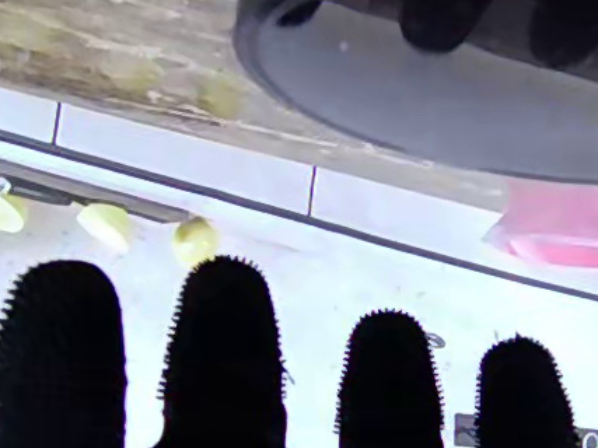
The depth of pixel (376, 212) is 31.0 in.
Comparing how far pixel (291, 269) and pixel (597, 440) are from the camera, the nearer is pixel (291, 269).
The depth of pixel (523, 315) is 33.5 in.
The 3D distance between pixel (291, 269) and pixel (376, 212) comes to 4.5 in.
In this photo, of pixel (560, 191) and pixel (535, 298), the more distant one is pixel (535, 298).
Looking through the camera, pixel (256, 223) is about 28.7 in away.
